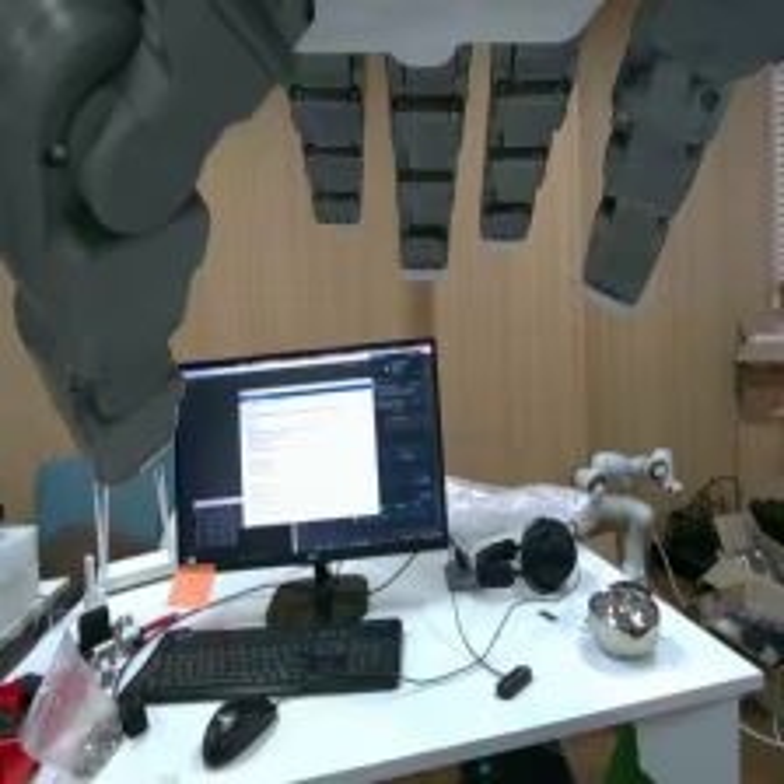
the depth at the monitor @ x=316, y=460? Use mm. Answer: 967 millimeters.
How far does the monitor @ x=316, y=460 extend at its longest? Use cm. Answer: 54.1 centimeters.
